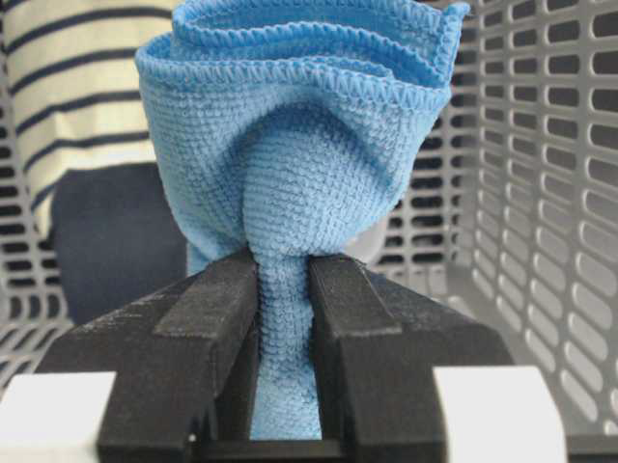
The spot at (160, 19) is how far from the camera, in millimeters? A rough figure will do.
295 millimeters.

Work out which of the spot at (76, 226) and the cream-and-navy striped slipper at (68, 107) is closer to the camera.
The cream-and-navy striped slipper at (68, 107).

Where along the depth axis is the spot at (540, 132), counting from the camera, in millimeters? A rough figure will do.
352 millimeters.

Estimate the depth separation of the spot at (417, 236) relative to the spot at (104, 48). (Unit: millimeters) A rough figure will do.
185 millimeters.

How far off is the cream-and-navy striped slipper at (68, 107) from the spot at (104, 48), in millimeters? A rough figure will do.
34 millimeters.

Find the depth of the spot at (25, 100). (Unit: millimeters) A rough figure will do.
303 millimeters.

